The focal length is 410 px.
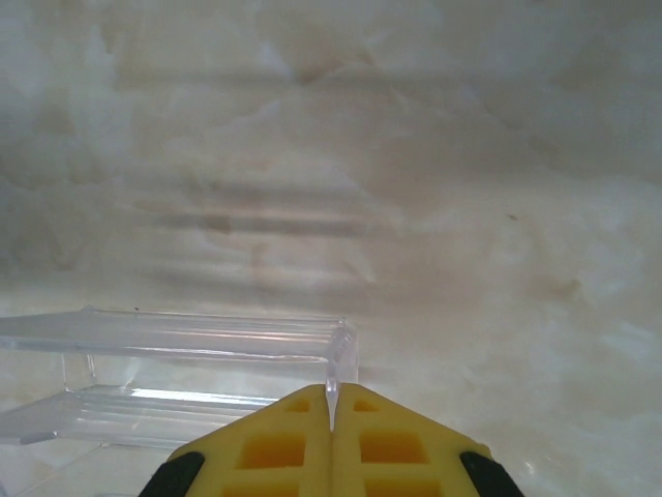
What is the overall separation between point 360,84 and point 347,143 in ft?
0.08

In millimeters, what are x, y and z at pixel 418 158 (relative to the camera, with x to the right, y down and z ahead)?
(37, -40, 174)

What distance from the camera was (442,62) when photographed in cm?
16.8

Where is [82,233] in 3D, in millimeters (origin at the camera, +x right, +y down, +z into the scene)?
(-124, -10, 201)

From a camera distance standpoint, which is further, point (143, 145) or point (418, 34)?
point (143, 145)

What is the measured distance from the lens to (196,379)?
7.79 inches

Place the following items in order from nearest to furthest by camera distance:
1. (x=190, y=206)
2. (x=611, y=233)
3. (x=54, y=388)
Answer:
(x=611, y=233)
(x=190, y=206)
(x=54, y=388)

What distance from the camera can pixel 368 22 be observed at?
171mm

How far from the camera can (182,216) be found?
192mm

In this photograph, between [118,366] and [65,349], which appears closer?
[65,349]

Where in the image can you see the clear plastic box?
(187, 342)

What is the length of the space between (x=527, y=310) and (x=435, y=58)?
0.11m

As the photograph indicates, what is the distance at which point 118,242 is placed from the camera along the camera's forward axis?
0.651 feet

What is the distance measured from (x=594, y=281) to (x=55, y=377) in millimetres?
263

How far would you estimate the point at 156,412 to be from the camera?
0.610 ft

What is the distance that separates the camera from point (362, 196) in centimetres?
17.9

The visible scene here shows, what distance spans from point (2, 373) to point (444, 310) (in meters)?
0.23

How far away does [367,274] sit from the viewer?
182mm
